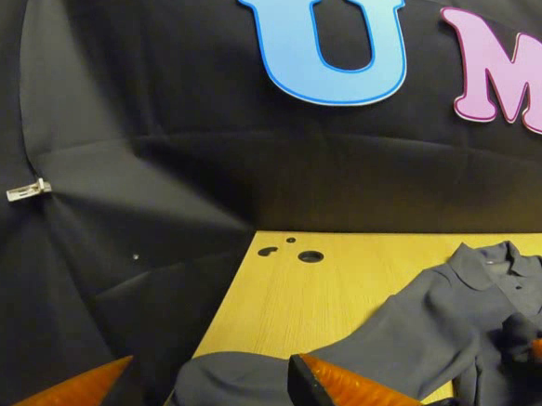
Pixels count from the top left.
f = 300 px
(1) how far away is the spot at pixel <376, 198> from the camera in this shot
Solution: Approximately 665 millimeters
(2) how far away is the spot at pixel <416, 259> from the camera in this shot
Solution: Approximately 574 millimeters
(3) how far away is the spot at pixel <13, 145> from the camera in this shot
Solution: Approximately 413 millimeters
(4) how far away is the spot at pixel <271, 87> from the camera in this shot
Solution: Approximately 551 millimeters
(5) how far away is the spot at pixel <136, 264> from the camera in this shot
Solution: Approximately 620 millimeters
(6) how far away is the spot at pixel <279, 186> from the camera in this shot
Solution: Approximately 669 millimeters
(7) How far is the spot at pixel <285, 214> from where the picture was taken?
Solution: Approximately 712 millimeters
